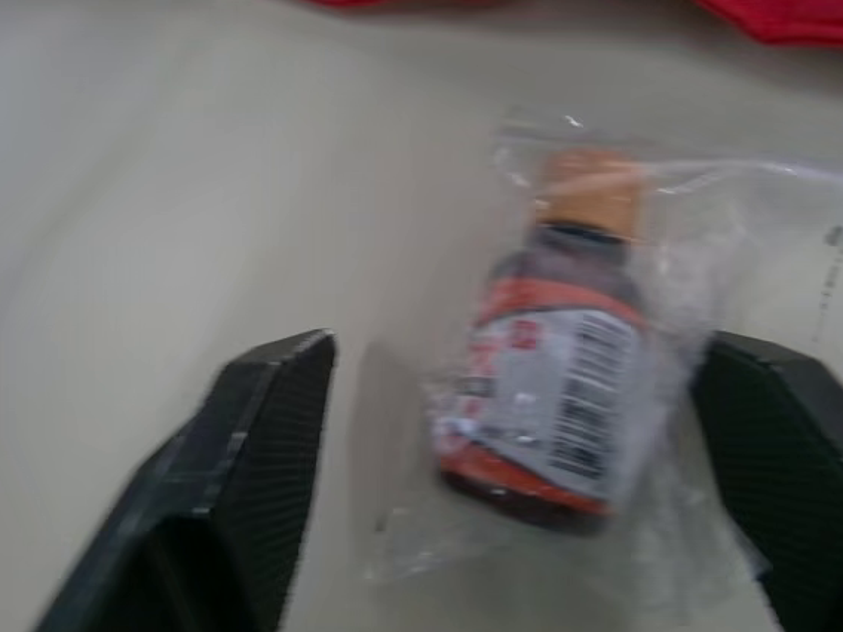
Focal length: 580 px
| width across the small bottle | 1.0 inches. |
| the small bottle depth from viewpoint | 3.2 inches. |
